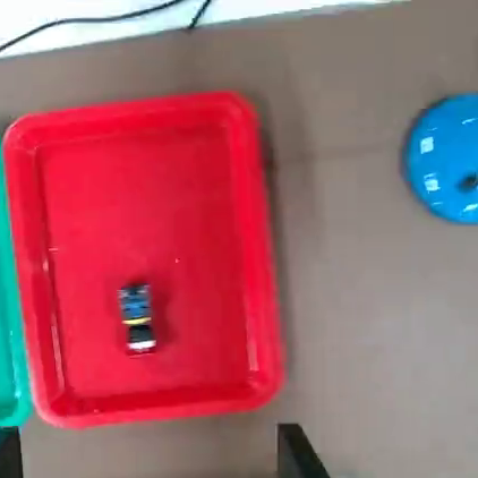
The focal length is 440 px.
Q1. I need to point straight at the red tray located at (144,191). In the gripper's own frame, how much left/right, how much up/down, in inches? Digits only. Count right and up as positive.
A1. -1.1, 4.2

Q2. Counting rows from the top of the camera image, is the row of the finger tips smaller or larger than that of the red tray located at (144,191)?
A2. larger

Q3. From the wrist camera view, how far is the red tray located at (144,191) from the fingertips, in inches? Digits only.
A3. 14.0

